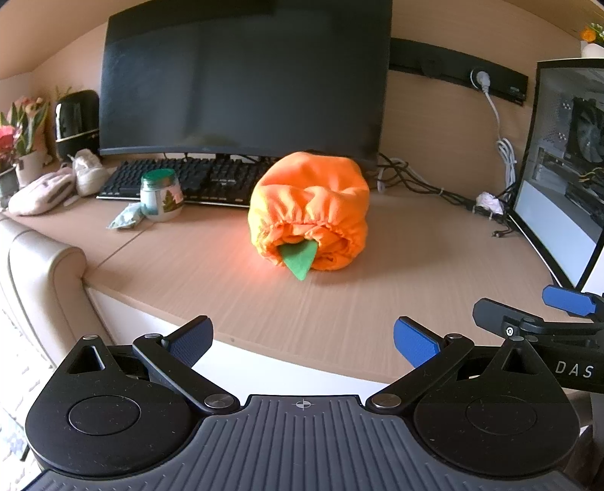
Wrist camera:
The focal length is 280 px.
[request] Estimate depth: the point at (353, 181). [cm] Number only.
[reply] 44.3
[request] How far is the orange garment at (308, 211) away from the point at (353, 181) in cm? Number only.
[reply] 13.8
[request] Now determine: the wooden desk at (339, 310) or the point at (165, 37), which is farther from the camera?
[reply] point at (165, 37)
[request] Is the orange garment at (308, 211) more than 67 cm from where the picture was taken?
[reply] No.
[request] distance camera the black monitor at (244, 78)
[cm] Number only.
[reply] 46.1
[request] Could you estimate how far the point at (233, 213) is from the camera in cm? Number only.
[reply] 49.2
